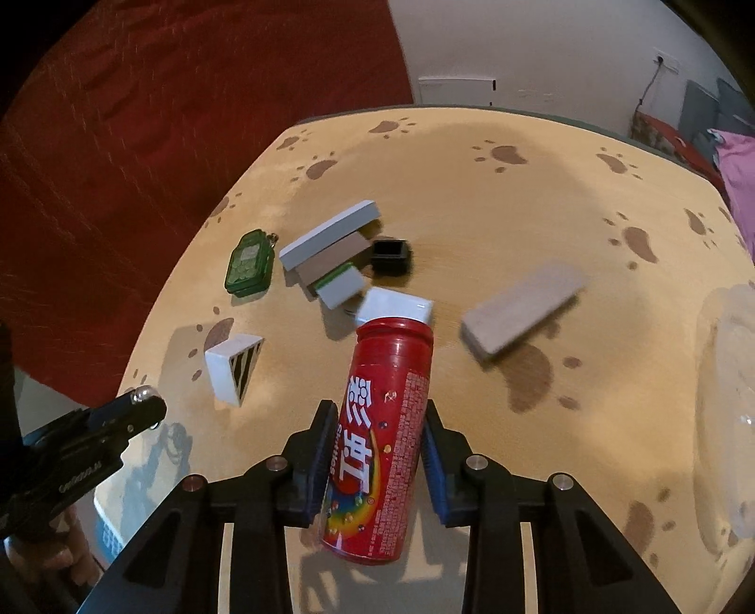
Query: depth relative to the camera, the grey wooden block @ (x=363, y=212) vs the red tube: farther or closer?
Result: farther
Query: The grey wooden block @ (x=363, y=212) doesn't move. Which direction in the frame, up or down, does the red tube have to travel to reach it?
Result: up
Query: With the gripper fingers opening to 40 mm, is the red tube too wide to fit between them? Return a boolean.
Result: false
